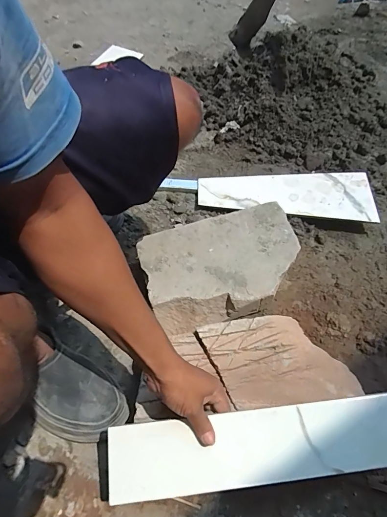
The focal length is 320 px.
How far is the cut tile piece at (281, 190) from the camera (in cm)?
74.6
